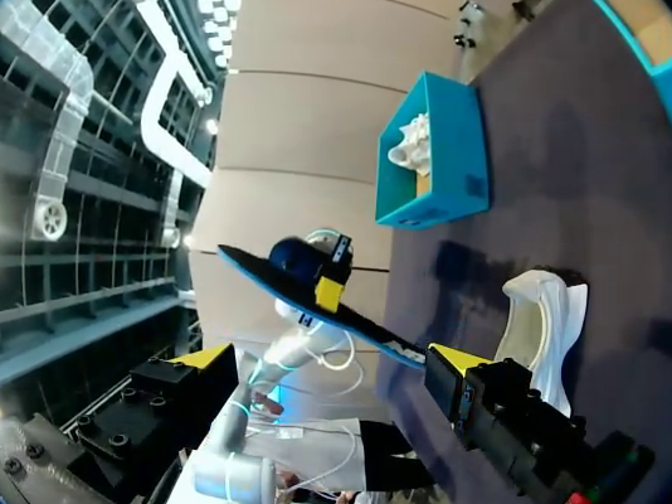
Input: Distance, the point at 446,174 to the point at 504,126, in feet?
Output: 0.6
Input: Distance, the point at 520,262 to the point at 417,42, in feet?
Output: 7.0
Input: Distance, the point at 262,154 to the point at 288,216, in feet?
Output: 1.8
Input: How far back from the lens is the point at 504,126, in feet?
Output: 1.3
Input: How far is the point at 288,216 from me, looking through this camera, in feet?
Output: 6.0
